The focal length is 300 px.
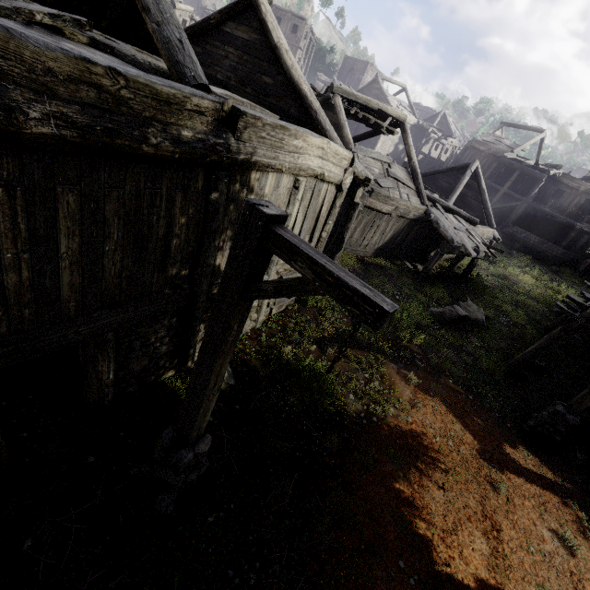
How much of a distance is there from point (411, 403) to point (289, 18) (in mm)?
47571

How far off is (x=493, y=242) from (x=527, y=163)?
10.6m

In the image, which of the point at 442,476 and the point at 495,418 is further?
the point at 495,418

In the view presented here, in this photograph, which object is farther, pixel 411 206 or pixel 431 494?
pixel 411 206

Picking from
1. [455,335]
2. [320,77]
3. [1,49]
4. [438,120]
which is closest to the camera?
[1,49]

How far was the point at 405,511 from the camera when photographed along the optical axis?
5.72 metres

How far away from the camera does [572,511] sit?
7.28m

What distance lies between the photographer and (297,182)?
20.7 ft

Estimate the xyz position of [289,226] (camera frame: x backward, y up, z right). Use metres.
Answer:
(-6.91, 1.61, -0.12)

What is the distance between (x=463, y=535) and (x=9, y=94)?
922 cm

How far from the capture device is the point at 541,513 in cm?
694

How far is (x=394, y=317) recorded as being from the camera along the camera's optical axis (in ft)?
38.7

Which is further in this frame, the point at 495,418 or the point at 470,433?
the point at 495,418

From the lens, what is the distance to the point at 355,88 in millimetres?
52156

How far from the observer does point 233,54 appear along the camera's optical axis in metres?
8.80

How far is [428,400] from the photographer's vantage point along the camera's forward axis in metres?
8.62

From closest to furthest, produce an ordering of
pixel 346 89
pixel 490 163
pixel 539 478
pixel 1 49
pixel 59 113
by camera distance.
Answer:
pixel 1 49, pixel 59 113, pixel 539 478, pixel 346 89, pixel 490 163

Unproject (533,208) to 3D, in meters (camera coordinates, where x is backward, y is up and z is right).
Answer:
(-29.30, 8.56, 23.67)

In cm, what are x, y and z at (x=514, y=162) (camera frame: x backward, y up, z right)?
(-2856, 1281, 2129)

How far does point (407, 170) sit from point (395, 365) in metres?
11.7

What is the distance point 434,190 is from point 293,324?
21628 mm

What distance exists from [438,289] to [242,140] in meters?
13.3

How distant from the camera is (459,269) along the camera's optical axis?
1989 cm
